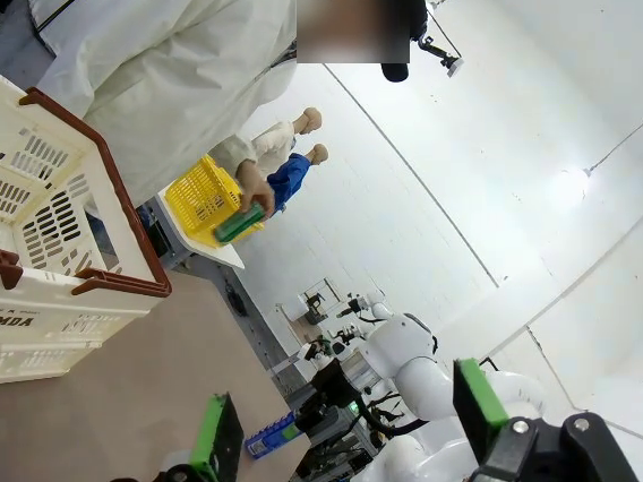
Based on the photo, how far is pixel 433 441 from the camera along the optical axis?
920mm

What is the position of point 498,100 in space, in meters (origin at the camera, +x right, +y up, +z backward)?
(1.983, 1.600, -4.152)

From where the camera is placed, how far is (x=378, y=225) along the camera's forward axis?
4.49 metres

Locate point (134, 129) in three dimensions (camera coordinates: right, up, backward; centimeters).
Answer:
(-35.1, 21.2, -70.0)

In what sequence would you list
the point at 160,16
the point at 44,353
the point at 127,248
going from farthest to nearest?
the point at 160,16 > the point at 127,248 > the point at 44,353

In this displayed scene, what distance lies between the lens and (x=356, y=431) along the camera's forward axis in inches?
101.32

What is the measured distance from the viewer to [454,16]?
14.091 ft

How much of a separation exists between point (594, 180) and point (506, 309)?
70.42 inches

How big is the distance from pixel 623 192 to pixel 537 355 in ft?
6.89

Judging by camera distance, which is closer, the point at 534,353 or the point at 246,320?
the point at 534,353

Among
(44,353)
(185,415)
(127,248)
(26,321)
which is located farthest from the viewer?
(185,415)

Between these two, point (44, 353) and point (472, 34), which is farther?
point (472, 34)

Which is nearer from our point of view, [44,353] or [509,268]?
[44,353]

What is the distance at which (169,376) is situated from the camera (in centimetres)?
69.3

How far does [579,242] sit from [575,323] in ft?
2.91

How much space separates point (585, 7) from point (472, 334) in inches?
161.85

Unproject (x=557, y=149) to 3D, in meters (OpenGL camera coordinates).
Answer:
(2.611, 1.033, -3.972)

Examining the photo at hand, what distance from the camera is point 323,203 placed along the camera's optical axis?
4.65 m

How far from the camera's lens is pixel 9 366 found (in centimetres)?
32.0

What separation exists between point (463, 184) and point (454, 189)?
11.4 centimetres

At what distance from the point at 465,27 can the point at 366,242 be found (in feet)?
9.41

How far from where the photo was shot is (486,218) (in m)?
4.19

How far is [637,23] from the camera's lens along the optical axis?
3062 mm
